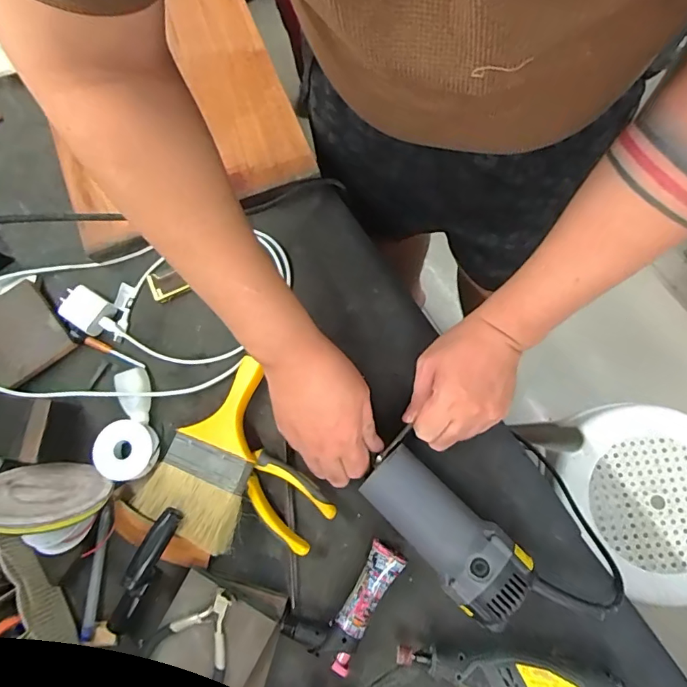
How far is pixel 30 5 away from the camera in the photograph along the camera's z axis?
0.24 m

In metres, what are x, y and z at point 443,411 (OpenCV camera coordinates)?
(0.093, 0.063, 0.436)

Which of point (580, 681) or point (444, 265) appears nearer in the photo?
point (580, 681)

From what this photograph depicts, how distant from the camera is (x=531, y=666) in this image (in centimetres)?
42.8

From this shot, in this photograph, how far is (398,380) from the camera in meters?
0.53

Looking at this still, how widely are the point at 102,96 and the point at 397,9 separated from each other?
0.595 ft

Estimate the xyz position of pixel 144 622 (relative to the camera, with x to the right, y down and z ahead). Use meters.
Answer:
(-0.201, 0.283, 0.478)

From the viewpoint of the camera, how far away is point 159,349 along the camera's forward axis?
0.54m

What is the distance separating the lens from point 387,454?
0.47 meters

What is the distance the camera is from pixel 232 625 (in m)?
0.45

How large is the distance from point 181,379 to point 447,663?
0.39 meters

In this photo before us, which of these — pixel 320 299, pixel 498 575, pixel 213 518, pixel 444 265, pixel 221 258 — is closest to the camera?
pixel 221 258

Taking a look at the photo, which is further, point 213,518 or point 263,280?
point 213,518

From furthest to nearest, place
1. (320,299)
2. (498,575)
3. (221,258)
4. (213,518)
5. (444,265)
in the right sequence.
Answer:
(444,265)
(320,299)
(213,518)
(498,575)
(221,258)

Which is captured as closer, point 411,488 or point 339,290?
point 411,488

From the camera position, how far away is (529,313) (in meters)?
0.42

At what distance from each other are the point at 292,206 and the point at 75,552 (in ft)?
1.47

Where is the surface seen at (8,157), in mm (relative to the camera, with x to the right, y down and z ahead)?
(-437, -242, 615)

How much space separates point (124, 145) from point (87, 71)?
4.4 centimetres

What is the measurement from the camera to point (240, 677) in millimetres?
438

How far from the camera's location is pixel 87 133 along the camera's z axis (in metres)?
0.30

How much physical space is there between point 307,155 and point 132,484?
42.4cm

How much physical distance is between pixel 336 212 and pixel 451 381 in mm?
264
